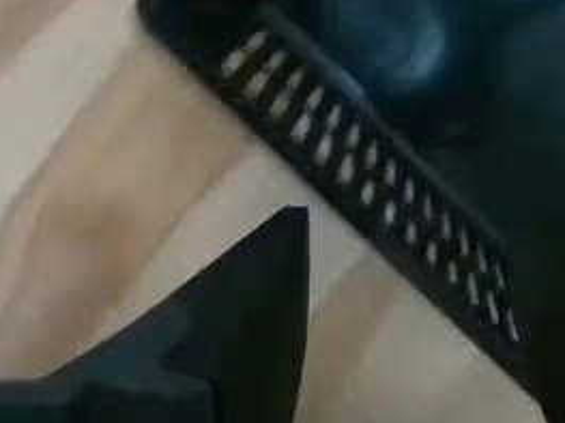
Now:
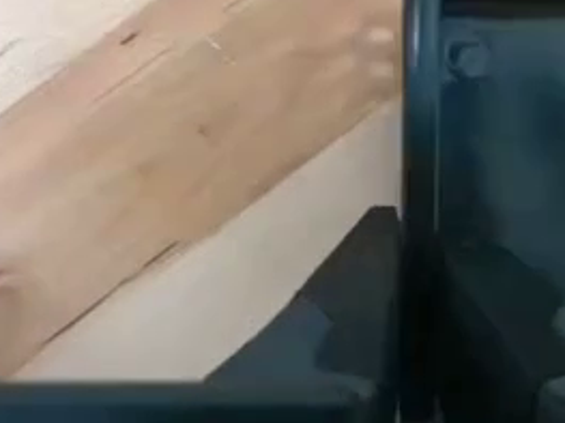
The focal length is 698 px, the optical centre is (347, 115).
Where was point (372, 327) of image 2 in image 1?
on the gripper
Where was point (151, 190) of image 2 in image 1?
[204, 132]
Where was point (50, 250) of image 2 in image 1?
[145, 187]
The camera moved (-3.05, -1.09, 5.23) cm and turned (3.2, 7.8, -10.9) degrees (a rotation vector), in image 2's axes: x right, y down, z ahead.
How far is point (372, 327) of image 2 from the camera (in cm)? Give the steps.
Same point in image 1: it moves with the camera, so can't triangulate
Depth by eye: about 6.7 cm
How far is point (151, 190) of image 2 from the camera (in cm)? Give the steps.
Same point in image 1: (204, 132)
Lens distortion: small
With the camera's turn undone = (204, 132) rotated by (-3.2, -7.8, 10.9) degrees = (97, 135)
Disparity in y = 135 - 190 = -55 px
Pixels from centre = 135 - 115 = 20 px
Depth = (focal length * move down - pixels from centre * move ahead) / disparity = (698 * (-1.09) - 20 * 5.23) / (-55) = (-760.82 - 104.6) / (-55) = -865.42 / (-55) = 15.7 cm
